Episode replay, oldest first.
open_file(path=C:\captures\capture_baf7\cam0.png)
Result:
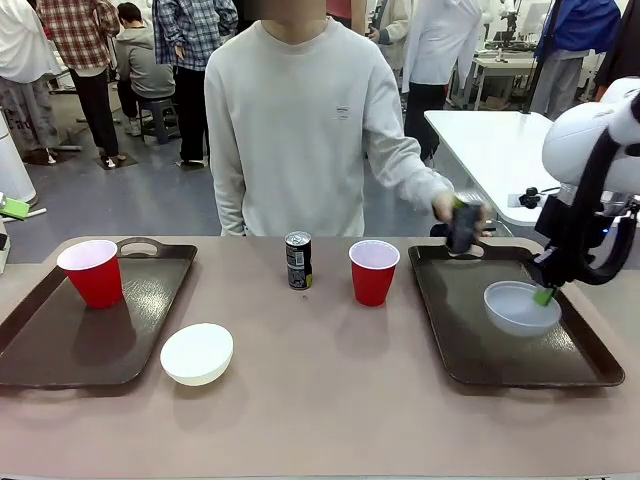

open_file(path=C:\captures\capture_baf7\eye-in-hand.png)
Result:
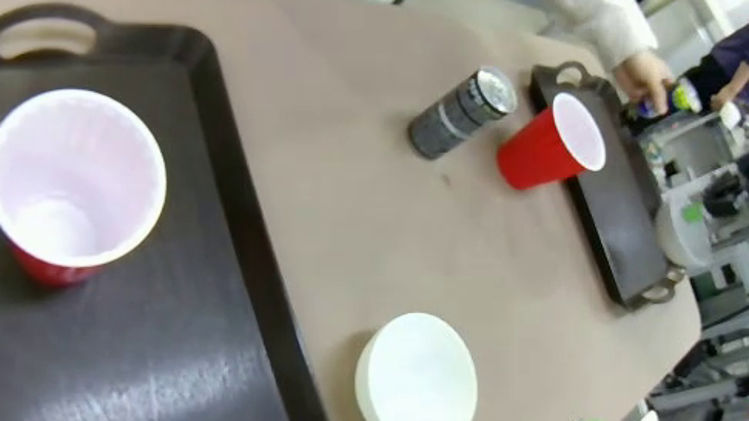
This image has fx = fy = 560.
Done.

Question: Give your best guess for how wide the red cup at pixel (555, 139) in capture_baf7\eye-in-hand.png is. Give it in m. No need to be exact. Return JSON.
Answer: {"value_m": 0.08}

